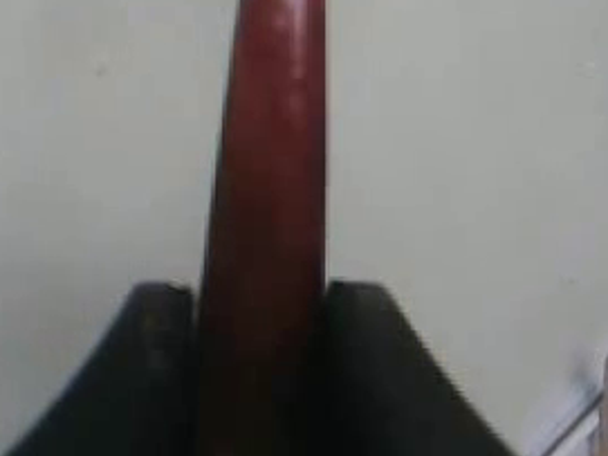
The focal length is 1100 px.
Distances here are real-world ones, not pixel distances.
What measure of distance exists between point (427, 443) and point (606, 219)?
0.44 meters

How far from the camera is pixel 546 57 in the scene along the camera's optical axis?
39.8cm

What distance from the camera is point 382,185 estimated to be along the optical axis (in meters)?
0.38

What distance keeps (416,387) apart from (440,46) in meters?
0.27

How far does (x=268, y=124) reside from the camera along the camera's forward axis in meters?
0.11

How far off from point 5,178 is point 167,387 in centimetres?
18.6

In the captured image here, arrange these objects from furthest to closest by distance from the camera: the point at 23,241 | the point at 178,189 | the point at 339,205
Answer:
the point at 339,205 > the point at 178,189 > the point at 23,241

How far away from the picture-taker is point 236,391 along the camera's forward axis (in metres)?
0.11

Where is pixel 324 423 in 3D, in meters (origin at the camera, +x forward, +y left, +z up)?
(0.113, -0.002, -0.019)

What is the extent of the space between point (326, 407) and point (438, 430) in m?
0.02

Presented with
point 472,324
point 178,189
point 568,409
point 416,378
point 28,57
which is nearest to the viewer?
point 416,378

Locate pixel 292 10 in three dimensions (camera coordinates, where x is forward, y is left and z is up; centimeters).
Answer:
(11.0, 0.1, 2.2)

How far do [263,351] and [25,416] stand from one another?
23.2 centimetres

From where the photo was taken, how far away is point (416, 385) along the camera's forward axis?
9.6 cm

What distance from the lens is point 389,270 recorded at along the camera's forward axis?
1.350 ft

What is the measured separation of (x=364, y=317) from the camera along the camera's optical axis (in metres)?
0.11

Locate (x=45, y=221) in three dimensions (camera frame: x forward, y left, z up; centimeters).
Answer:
(28.6, 6.7, 0.2)

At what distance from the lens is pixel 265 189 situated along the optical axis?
0.360 ft

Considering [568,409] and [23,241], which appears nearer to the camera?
[23,241]

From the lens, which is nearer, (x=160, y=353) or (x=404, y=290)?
(x=160, y=353)

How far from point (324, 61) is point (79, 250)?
198 mm

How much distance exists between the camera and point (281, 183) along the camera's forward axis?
4.33 inches

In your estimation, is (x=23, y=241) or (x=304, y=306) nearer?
(x=304, y=306)
